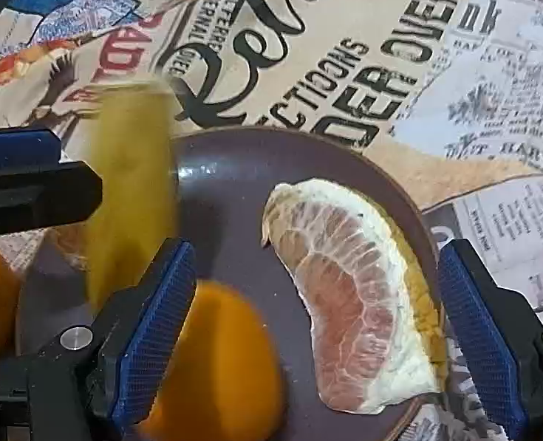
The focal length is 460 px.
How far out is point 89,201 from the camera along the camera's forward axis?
0.435 feet

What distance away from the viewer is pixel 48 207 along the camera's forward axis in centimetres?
12.2

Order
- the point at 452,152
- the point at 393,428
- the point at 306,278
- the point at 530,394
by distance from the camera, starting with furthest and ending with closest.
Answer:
1. the point at 452,152
2. the point at 306,278
3. the point at 393,428
4. the point at 530,394

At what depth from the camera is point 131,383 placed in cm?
7.7

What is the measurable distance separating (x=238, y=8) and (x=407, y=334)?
0.313m

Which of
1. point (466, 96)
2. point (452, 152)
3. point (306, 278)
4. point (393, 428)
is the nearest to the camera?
point (393, 428)

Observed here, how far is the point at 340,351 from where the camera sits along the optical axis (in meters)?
0.170

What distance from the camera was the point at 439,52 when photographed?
323 mm

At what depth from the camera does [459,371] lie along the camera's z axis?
0.168m

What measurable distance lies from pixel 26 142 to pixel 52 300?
8.9 cm

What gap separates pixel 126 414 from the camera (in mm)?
72

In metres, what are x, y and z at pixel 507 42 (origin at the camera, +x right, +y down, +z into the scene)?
(0.192, -0.140, 0.315)

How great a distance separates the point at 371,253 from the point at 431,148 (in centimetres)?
10.8

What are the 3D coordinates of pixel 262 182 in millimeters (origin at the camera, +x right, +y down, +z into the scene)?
(-5, -19, 237)

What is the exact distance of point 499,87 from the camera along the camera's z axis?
0.286 meters

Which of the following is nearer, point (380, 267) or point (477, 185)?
point (380, 267)

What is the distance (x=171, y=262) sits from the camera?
0.359 ft

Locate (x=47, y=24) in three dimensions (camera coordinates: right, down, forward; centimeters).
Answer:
(-45.5, -36.3, 76.9)

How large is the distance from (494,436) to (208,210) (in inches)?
6.73

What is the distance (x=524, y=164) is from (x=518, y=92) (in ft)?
0.284

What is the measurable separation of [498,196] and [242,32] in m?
0.256

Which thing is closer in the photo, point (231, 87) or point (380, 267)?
point (380, 267)
